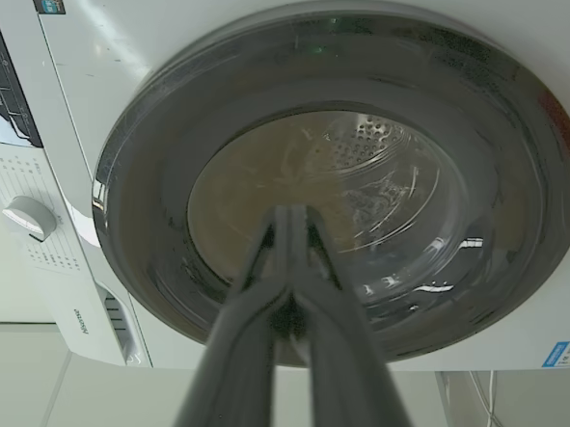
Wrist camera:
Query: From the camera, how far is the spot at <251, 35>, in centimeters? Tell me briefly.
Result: In this image, the depth of the spot at <251, 35> is roughly 33.9 cm.
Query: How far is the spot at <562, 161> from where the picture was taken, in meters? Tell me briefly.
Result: The spot at <562, 161> is at a depth of 0.418 m.
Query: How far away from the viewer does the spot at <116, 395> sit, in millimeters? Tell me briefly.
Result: The camera sees the spot at <116, 395> at a depth of 1432 mm.
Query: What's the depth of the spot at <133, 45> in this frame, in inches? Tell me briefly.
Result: The estimated depth of the spot at <133, 45> from the camera is 15.5 in.
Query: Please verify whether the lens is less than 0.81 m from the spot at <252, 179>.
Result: yes
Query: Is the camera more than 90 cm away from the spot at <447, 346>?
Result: no
